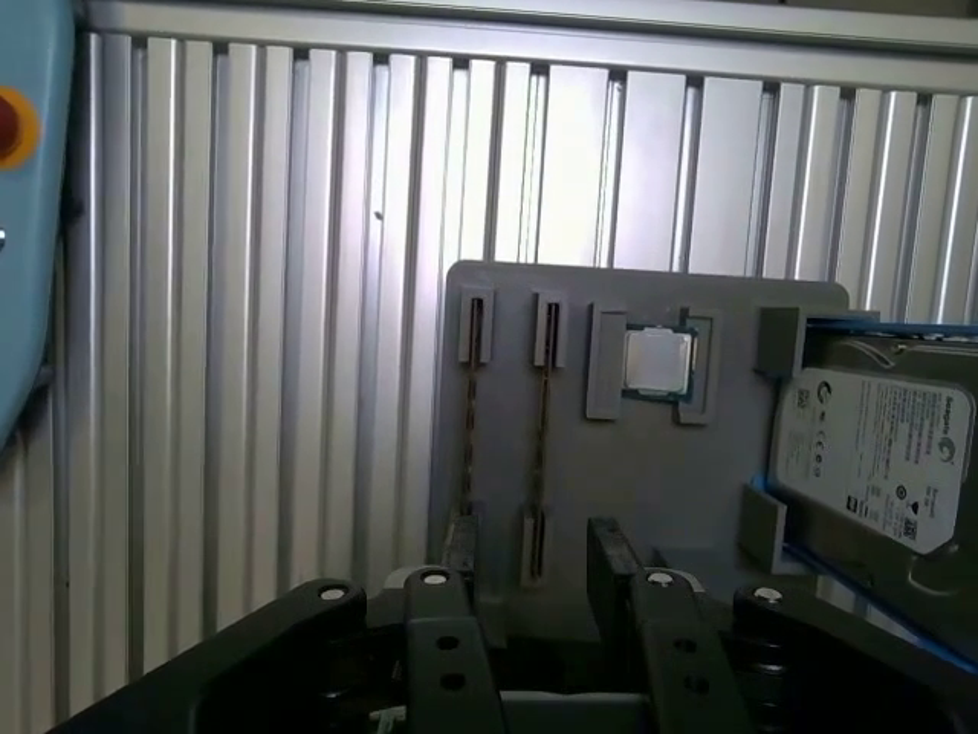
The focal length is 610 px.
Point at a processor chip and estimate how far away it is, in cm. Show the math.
Position in the image: (662, 363)
Edge pixels: (656, 396), (660, 327)
Size in pixels = √((660 − 656)² + (396 − 327)²) = 69 px
Physical size ≈ 3.4 cm
Depth = focal length × physical size ÷ size in pixels = 610 × 3.4 ÷ 69 = 30.1 cm
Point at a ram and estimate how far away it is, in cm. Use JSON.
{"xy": [543, 436], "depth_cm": 30.6}
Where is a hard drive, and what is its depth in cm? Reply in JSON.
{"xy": [870, 451], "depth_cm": 23.4}
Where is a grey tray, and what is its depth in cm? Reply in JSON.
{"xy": [659, 490], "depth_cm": 31.4}
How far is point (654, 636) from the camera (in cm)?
9.2
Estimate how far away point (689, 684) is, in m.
0.082
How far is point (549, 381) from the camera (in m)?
0.303
